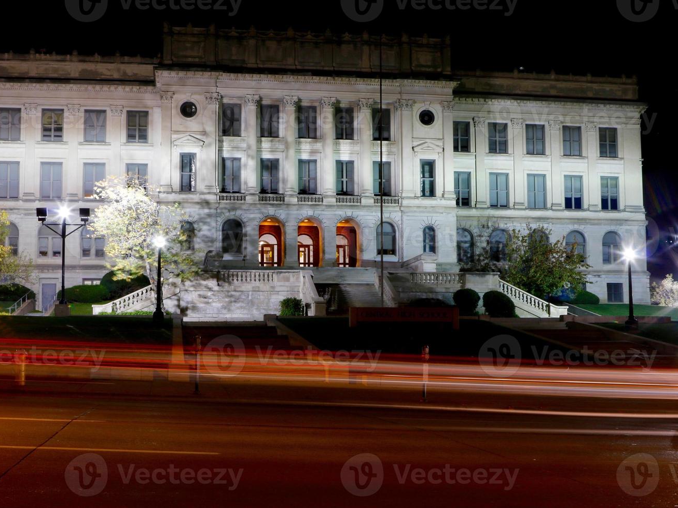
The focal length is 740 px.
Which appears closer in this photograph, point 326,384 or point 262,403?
point 262,403

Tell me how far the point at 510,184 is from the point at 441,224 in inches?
362

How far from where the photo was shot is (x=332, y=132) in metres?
53.5

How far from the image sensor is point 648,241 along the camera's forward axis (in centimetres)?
6790

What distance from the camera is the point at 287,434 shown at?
469 inches

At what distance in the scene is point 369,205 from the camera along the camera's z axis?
53110 millimetres

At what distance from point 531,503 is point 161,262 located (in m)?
32.5

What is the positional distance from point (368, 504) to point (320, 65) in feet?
159

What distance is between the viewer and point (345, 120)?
5449 centimetres

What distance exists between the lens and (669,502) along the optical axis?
8.45 m

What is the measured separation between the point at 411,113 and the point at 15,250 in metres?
30.2

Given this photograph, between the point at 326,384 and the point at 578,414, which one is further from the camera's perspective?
the point at 326,384

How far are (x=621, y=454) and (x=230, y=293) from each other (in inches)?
1293

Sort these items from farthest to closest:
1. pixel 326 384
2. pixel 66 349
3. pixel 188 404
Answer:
1. pixel 66 349
2. pixel 326 384
3. pixel 188 404

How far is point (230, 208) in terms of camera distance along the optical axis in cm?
5117

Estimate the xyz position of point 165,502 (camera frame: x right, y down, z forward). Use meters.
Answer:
(-1.79, 2.56, 7.59)

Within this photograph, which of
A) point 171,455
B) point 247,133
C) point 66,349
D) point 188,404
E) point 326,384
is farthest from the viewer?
point 247,133

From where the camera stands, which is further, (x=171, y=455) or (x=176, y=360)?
(x=176, y=360)

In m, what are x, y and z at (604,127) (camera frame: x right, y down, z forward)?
(21.67, -10.31, 61.58)

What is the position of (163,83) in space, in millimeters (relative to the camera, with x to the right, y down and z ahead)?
(-12253, -11876, 51475)

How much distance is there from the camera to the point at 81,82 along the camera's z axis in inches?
2126

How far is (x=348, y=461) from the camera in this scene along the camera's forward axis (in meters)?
9.91

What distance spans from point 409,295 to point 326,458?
33.4m
